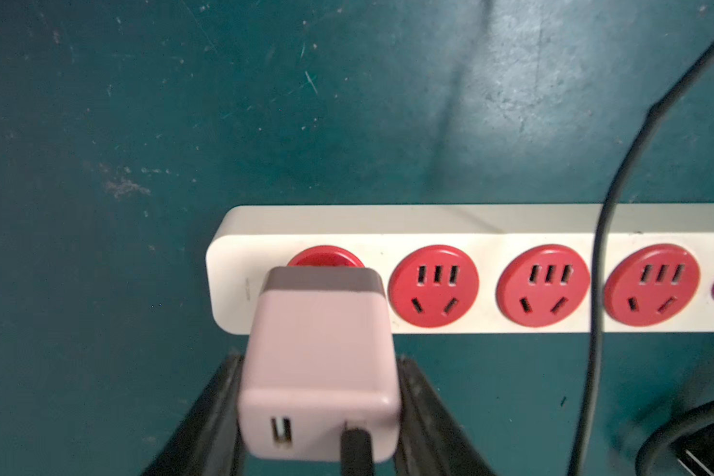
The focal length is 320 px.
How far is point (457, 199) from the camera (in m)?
0.151
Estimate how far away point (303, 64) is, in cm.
13.2
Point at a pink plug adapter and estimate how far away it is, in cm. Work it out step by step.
Location: (321, 384)
Opposite edges: (244, 362), (395, 365)
Apparent size = √((395 − 244)² + (365 − 362)²) = 151 px
Physical size ≈ 3.9 cm
Distance from the camera = focal length × physical size ÷ apparent size = 320 × 3.9 ÷ 151 = 8.3 cm
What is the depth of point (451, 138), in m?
0.142
